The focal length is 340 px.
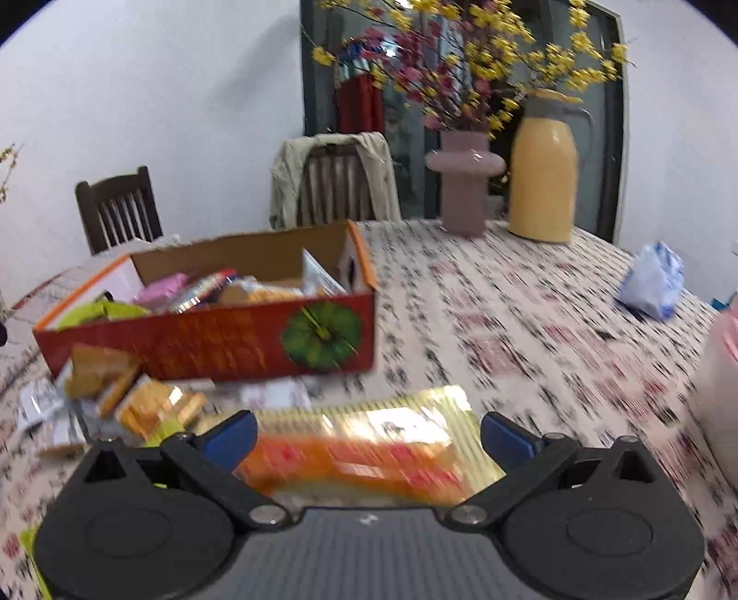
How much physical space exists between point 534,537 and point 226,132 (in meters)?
2.053

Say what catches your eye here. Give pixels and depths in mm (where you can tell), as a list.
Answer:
- flat yellow-and-orange pack [369,446]
- smooth yellow flask [544,180]: 538 mm

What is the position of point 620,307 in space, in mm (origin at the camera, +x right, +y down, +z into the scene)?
(321, -32, 354)

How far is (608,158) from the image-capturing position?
1.874 meters

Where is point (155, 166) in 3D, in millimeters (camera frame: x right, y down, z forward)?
(-901, -694, 1104)

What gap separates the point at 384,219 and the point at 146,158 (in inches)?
41.31

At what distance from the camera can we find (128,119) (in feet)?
2.779

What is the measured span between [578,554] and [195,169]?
1944mm

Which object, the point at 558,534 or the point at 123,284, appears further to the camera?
the point at 123,284

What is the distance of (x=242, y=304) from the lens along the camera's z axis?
0.719 ft

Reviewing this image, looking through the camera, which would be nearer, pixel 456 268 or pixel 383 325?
pixel 383 325

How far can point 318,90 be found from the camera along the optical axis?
164.7 centimetres

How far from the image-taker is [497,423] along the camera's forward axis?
0.369 feet

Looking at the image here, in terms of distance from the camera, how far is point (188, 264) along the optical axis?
413mm

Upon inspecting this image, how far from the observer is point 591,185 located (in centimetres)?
207.8

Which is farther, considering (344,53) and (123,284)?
(344,53)

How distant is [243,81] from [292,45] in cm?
37.4

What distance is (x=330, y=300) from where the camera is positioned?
0.744 feet
